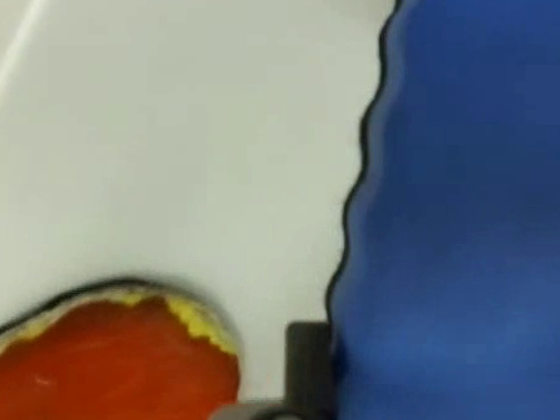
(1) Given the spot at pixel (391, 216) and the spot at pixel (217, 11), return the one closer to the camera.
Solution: The spot at pixel (391, 216)
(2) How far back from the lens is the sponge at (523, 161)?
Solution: 15.6 cm
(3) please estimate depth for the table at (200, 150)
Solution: 31.8 cm
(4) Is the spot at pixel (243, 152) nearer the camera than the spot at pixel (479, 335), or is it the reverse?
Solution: The spot at pixel (479, 335)
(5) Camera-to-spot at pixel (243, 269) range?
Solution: 36.2 cm
